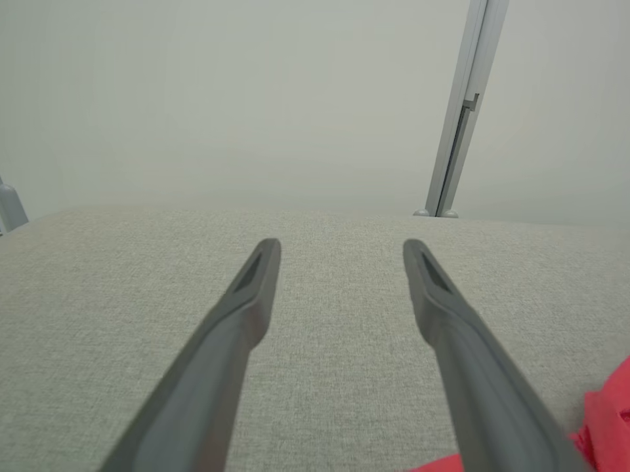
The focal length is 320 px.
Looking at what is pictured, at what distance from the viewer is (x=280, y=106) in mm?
632

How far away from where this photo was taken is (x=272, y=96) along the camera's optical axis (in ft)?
2.045

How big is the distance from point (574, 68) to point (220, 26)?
66.3 centimetres

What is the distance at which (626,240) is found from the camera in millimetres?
388

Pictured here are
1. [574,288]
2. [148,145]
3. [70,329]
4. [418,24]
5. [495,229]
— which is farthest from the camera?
[148,145]

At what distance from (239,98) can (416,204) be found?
0.432 meters

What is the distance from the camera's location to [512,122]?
606mm

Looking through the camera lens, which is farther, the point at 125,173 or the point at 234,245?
the point at 125,173

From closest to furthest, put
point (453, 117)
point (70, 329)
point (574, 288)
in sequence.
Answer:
1. point (70, 329)
2. point (574, 288)
3. point (453, 117)

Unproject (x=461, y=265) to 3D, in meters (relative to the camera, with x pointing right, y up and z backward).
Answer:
(0.151, -0.031, -0.315)

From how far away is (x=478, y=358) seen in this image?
0.204ft

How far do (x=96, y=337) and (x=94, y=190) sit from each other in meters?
0.642

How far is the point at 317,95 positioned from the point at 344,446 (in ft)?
1.917

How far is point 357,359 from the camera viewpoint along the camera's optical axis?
0.721 ft

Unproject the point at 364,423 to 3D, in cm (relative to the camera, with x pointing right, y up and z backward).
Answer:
(2.9, -10.9, -18.5)

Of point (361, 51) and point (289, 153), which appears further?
point (289, 153)

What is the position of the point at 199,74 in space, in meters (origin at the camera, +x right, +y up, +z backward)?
(-0.214, 0.303, -0.616)

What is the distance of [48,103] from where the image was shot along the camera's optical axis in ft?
2.189

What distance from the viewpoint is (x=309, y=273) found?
0.301m

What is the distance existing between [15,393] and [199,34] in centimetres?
59.0

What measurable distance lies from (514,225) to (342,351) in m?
0.326

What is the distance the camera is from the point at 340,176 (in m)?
0.694
